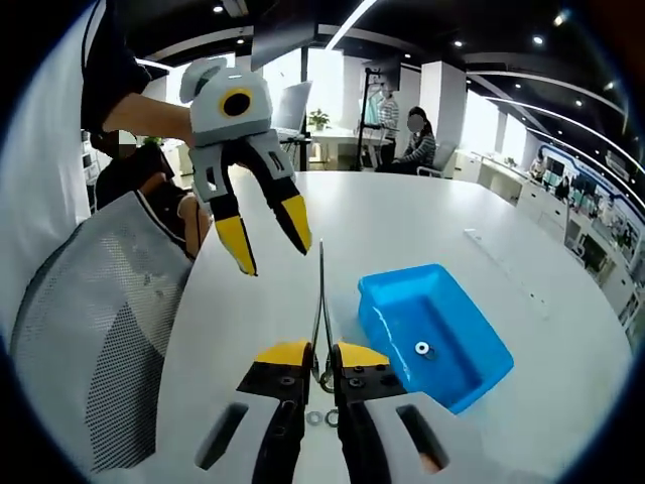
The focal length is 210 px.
[request] Which of point (x=345, y=214) and point (x=468, y=140) is at the greater distance from the camera?
[reply] Point (x=468, y=140)
[request] Which of point (x=467, y=93) and point (x=415, y=317) is at the greater distance from the camera?
[reply] Point (x=467, y=93)
[request] Which of point (x=163, y=305) and point (x=440, y=118) is at the greater distance from the camera?
[reply] Point (x=440, y=118)
[request] Kindly provide the distance between point (x=415, y=317) and point (x=468, y=140).
[reply] 197.7 inches
